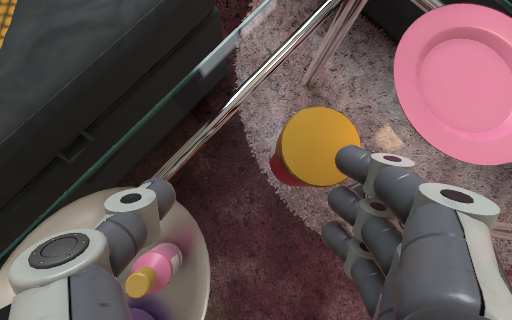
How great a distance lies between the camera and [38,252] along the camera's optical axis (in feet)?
0.265

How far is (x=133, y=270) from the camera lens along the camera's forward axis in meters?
0.235

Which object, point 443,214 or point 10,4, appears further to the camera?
point 10,4

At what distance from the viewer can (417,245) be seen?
0.062 meters

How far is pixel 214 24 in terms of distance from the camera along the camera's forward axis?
1.756 feet

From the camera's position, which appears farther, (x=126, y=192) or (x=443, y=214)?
(x=126, y=192)

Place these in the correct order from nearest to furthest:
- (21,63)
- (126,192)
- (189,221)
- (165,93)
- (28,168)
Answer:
(126,192), (189,221), (21,63), (28,168), (165,93)

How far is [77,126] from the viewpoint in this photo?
1.374ft

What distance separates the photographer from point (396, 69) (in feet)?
1.052

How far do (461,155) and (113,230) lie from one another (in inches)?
16.15

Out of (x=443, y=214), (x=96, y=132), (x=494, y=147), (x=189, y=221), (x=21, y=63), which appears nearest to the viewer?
(x=443, y=214)

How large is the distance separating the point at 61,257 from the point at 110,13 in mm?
437

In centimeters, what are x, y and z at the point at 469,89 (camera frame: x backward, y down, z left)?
(-33.6, -10.7, -32.4)

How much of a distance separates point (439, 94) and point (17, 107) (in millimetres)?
646

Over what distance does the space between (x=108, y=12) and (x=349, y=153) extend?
0.451 meters

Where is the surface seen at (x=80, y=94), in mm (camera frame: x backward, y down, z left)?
(-379, -112, 300)

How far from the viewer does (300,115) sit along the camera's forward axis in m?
0.210

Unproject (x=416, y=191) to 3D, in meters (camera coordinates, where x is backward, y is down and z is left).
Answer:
(-0.091, 0.013, -0.066)

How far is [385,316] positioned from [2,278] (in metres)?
0.409

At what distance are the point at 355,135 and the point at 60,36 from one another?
0.471 m

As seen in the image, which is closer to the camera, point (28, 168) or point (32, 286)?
point (32, 286)

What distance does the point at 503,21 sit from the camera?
340 millimetres

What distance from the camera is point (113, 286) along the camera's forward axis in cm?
7.8
